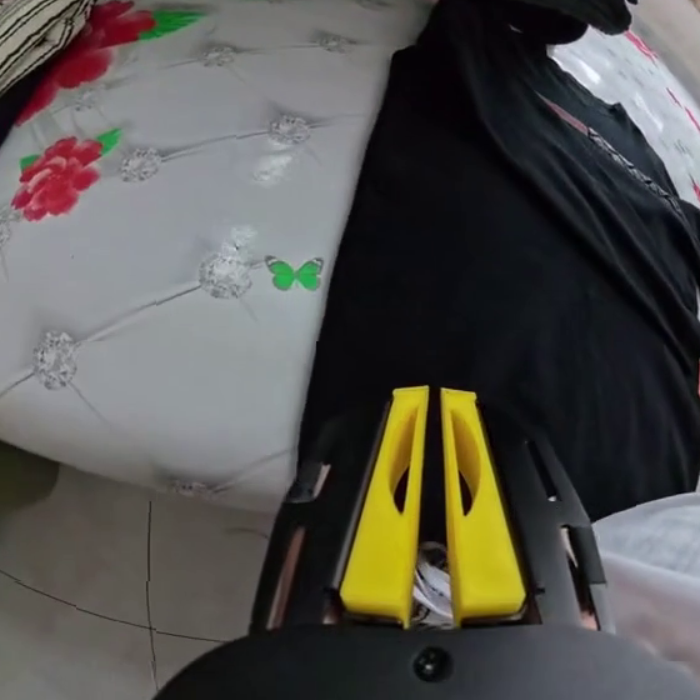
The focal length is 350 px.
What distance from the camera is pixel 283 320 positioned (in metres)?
0.185

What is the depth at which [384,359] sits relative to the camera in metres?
0.186

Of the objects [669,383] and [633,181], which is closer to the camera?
[669,383]

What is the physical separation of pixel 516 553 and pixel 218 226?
0.669 feet

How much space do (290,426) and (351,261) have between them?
0.317 feet

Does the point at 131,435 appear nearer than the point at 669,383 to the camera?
Yes

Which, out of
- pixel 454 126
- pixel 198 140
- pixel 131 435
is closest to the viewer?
pixel 131 435

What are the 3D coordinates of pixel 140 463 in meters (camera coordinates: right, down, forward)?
(-0.110, 0.053, 0.161)

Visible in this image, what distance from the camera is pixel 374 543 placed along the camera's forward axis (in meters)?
0.067

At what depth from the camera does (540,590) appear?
49 millimetres

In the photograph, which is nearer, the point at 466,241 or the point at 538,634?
the point at 538,634

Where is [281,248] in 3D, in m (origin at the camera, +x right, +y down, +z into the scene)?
(-0.040, -0.057, 0.197)

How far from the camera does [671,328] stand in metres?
0.268

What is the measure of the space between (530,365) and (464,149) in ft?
0.576

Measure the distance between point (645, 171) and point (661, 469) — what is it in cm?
41.2

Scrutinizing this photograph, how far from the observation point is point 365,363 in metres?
0.184

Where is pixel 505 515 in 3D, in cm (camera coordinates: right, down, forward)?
(3.4, 3.7, 6.7)

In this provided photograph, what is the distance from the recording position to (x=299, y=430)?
0.572 feet

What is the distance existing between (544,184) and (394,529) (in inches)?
11.95

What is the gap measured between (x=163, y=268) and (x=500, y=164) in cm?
25.3

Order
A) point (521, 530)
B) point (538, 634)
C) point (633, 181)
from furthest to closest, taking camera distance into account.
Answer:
point (633, 181)
point (521, 530)
point (538, 634)

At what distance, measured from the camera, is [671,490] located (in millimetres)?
214

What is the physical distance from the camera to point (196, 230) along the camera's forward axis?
0.611 feet
